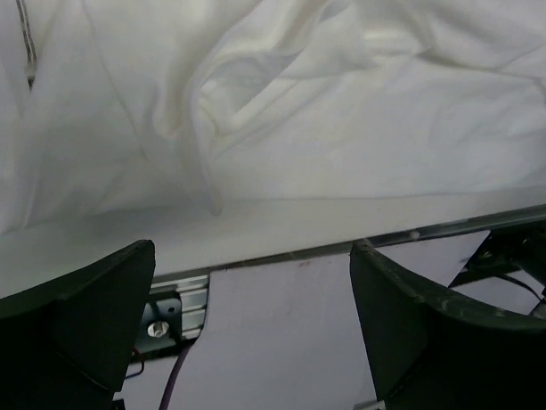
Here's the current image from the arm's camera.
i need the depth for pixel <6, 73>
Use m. 0.174 m.
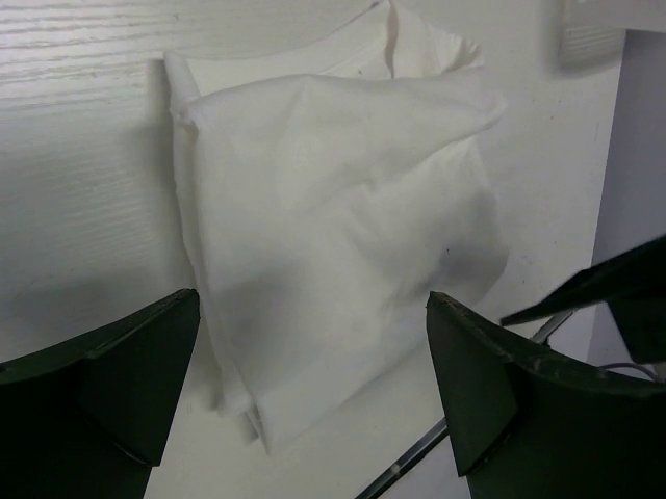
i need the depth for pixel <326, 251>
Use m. 0.253 m.
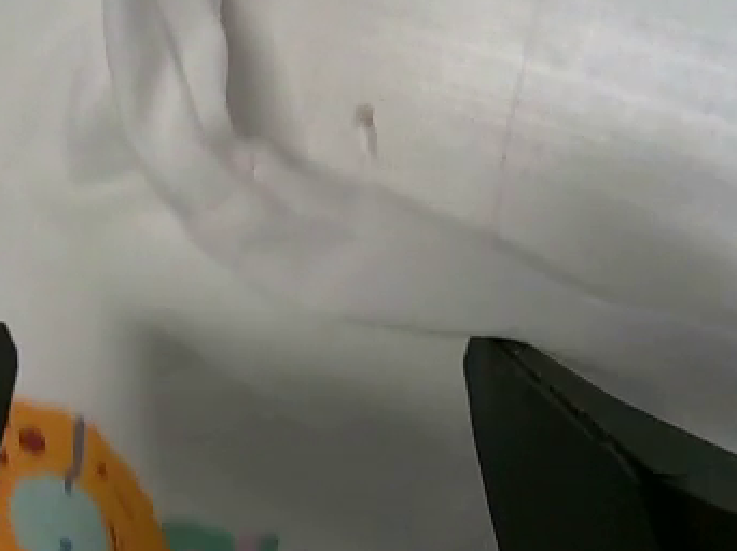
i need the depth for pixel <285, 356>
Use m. 0.178 m.
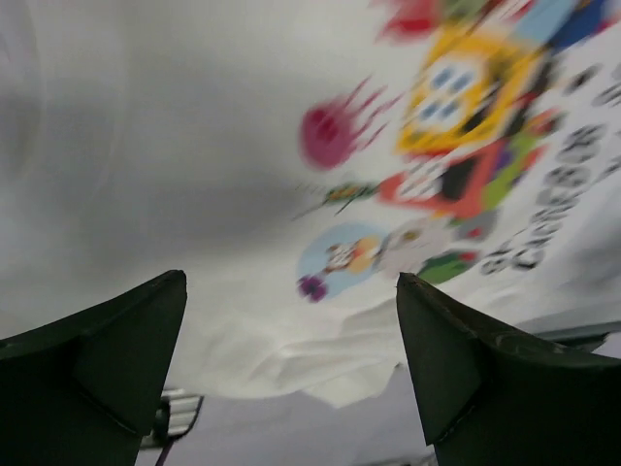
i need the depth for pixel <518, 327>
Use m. 0.439 m.
